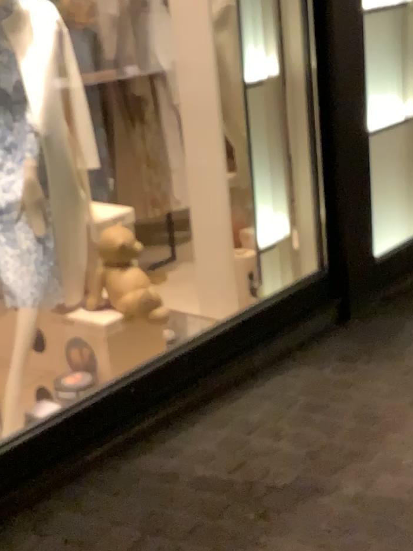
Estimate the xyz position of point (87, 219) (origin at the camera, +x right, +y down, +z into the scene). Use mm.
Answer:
(-446, -211, 3585)

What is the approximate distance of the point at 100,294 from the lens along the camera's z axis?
3703 millimetres

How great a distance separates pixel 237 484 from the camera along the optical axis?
2.73m

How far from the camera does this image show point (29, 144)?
3488 mm

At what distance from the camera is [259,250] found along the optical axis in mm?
4180

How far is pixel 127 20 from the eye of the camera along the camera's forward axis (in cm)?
467

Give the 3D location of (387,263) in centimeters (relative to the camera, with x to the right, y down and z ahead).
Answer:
(83, -5, 434)

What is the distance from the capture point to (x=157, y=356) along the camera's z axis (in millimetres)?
3229

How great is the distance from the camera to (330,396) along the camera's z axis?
3.26 meters

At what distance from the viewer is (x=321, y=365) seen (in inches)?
139

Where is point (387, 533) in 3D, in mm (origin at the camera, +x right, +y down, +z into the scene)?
(463, 656, 2449)

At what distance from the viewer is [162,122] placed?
4905mm
